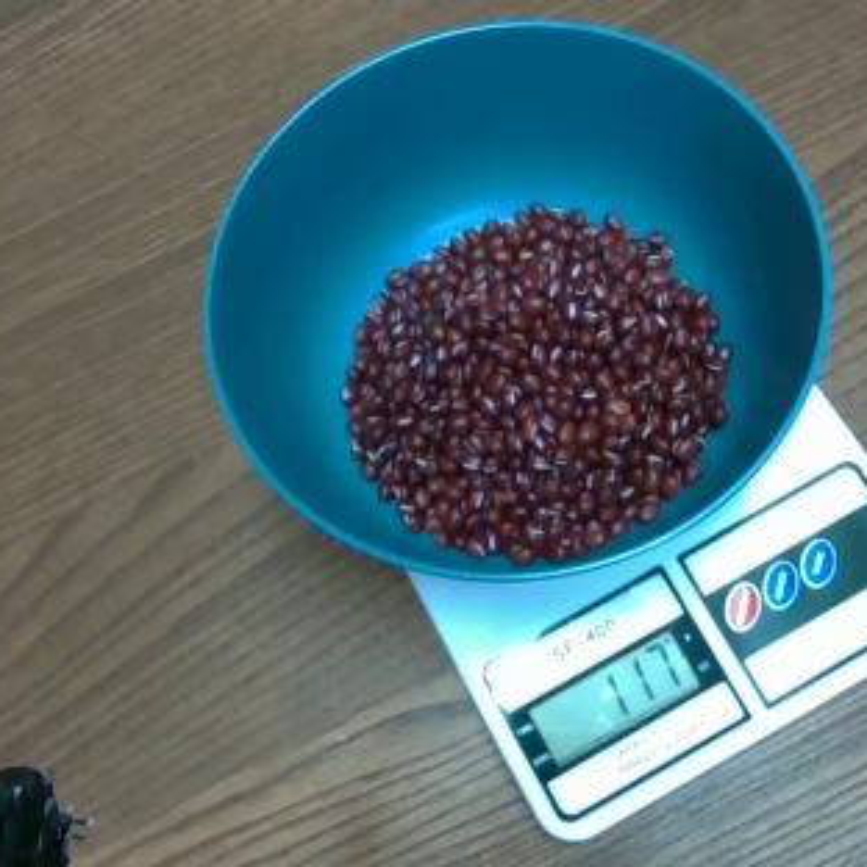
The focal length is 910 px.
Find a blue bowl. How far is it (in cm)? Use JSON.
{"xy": [515, 112], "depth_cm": 28.8}
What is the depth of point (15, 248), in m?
0.39
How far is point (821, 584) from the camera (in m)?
0.29
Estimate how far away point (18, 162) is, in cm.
40.1
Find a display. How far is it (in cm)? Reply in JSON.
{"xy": [646, 682], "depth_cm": 28.8}
